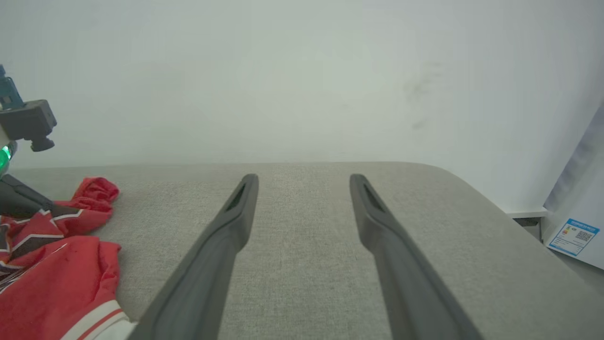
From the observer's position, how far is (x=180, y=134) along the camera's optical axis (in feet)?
1.902

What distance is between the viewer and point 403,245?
70 mm

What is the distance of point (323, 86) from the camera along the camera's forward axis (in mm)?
541

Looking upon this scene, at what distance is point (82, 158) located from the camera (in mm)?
600

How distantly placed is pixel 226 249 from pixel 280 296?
0.148m

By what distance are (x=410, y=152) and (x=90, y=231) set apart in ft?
2.201

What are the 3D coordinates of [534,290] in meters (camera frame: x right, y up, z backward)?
(0.228, -0.120, -0.212)

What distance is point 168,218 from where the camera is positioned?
27.6cm

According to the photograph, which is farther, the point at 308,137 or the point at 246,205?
the point at 308,137

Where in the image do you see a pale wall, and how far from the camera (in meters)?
(302,71), 0.524 meters

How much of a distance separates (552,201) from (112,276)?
1.141 metres

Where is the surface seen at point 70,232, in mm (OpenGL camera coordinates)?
(-244, -68, -231)

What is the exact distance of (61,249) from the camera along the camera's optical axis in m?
0.195

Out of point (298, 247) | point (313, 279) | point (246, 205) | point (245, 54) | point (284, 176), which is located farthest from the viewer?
point (245, 54)

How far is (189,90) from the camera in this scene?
53.2 cm

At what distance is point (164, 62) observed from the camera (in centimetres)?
50.3

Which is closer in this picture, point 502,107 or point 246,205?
point 246,205

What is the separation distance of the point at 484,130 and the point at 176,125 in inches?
31.82
